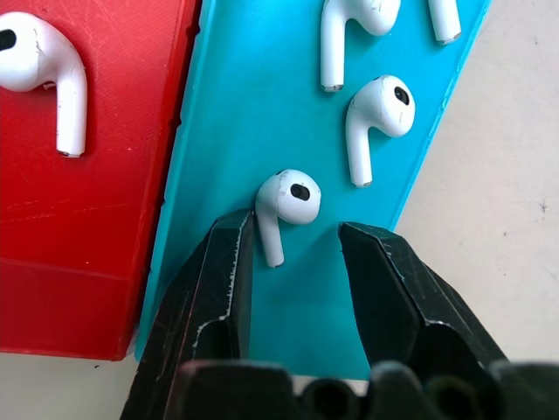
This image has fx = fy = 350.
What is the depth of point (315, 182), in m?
0.095
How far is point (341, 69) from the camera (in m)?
0.085
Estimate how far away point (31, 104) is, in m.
0.073
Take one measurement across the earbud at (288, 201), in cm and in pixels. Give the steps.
Actual size ≈ 2.3 cm
Endpoints: (261, 239), (308, 175)
Size in pixels = √((308 - 261)² + (239 - 175)²) = 79 px
